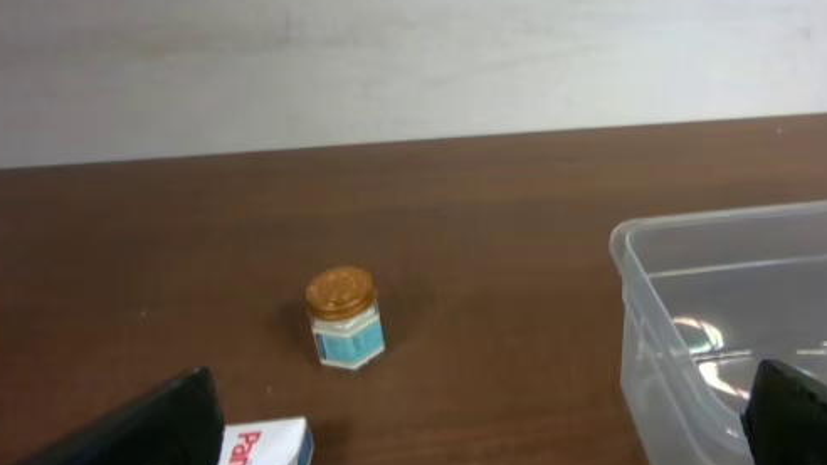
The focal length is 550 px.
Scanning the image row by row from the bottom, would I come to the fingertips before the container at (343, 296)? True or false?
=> true
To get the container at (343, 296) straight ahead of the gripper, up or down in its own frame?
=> down
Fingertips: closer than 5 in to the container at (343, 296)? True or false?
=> false
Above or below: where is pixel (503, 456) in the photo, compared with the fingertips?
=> below
